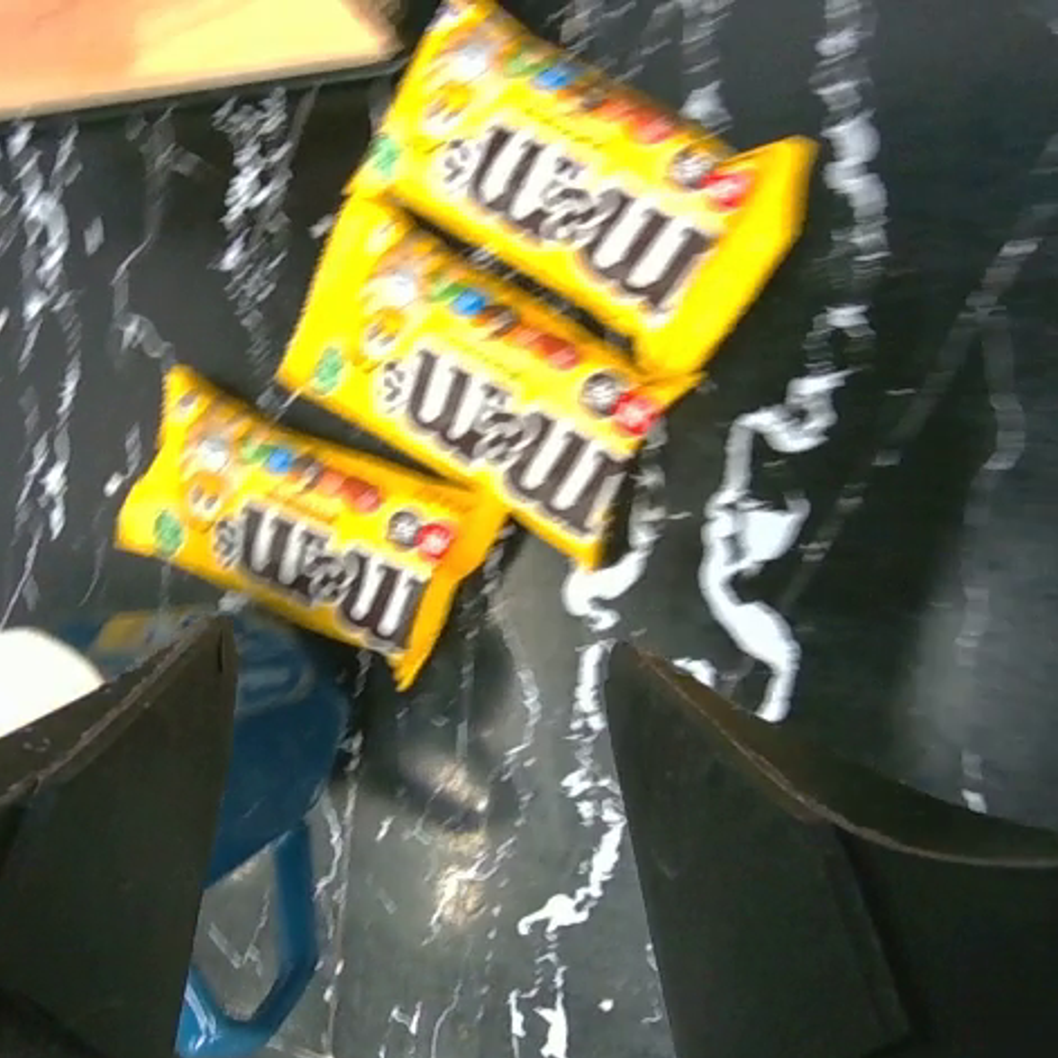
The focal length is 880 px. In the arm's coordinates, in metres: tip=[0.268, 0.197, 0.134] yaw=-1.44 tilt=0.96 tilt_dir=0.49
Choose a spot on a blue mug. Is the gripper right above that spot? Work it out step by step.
Blue mug: pixel (290, 708)
Where the gripper would land: (605, 615)
Offset right in the picture ≈ -0.078 m
Offset up in the picture ≈ -0.025 m
Picture right, in the arm's axes = (cos(yaw), sin(yaw)) = (cos(-1.44), sin(-1.44)) = (0.130, -0.991)
Picture up, in the arm's axes = (-sin(yaw), cos(yaw)) = (0.991, 0.130)
Move = offset right × picture right + offset up × picture up = -0.078 × (0.130, -0.991) + (-0.025) × (0.991, 0.130) = (-0.035, 0.074) m
Goal = tip + move = (0.268, 0.197) + (-0.035, 0.074) = (0.233, 0.271) m
Length of the move = √((-0.035)² + 0.074²) = 0.082 m
Lined up (within 0.02 m)? 0.082 ≥ 0.02, so no
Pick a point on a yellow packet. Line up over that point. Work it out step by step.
Yellow packet: pixel (351, 544)
Where the gripper would land: (605, 615)
Offset right in the picture ≈ -0.073 m
Offset up in the picture ≈ 0.022 m
Picture right, in the arm's axes = (cos(yaw), sin(yaw)) = (cos(-1.44), sin(-1.44)) = (0.130, -0.991)
Picture up, in the arm's axes = (-sin(yaw), cos(yaw)) = (0.991, 0.130)
Move = offset right × picture right + offset up × picture up = -0.073 × (0.130, -0.991) + 0.022 × (0.991, 0.130) = (0.012, 0.075) m
Goal = tip + move = (0.268, 0.197) + (0.012, 0.075) = (0.280, 0.272) m
Length of the move = √(0.012² + 0.075²) = 0.076 m
Lined up before the move (within 0.02 m)? 0.076 ≥ 0.02, so no
